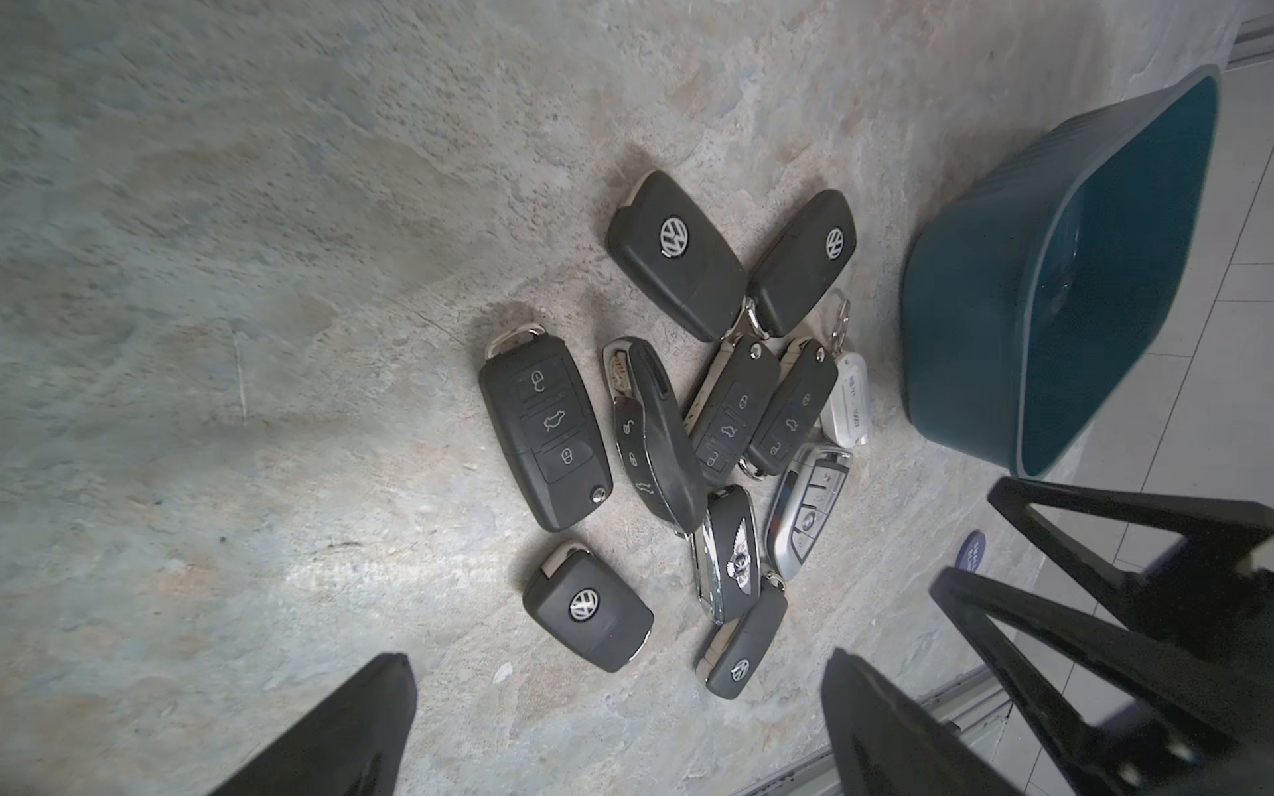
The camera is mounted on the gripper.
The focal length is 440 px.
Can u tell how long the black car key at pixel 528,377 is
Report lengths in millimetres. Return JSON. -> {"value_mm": 67}
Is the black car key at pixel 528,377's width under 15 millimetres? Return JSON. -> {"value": false}
